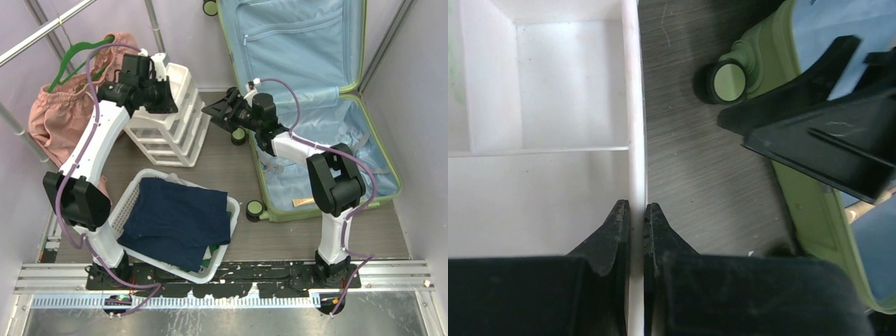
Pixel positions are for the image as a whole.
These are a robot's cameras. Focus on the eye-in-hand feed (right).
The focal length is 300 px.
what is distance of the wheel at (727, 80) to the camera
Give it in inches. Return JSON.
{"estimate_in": 14.7}
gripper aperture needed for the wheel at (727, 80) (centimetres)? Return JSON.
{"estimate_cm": 6.8}
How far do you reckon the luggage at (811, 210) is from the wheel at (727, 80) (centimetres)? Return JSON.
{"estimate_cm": 20.4}
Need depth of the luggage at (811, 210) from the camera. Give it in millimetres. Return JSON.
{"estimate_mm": 398}
